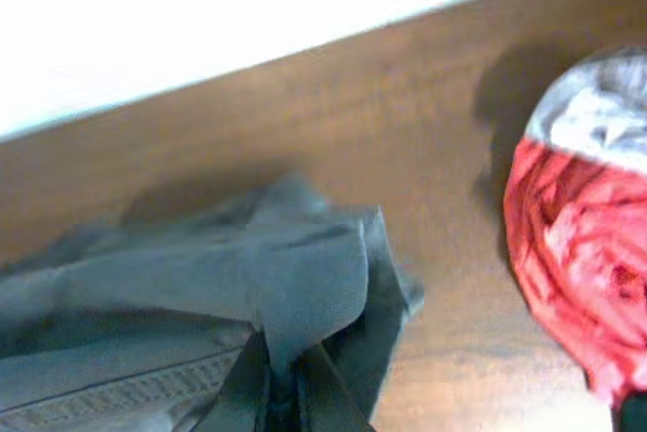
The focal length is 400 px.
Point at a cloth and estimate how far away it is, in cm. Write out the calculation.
Location: (591, 216)
Edges: (593, 162), (593, 390)
Size in pixels = 390 - 162 = 228 px
Real size ≈ 21.1 cm
Distance = focal length · real size / size in pixels = 400 · 21.1 / 228 = 37.0 cm
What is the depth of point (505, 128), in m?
0.45
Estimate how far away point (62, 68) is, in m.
0.51
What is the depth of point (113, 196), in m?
0.56
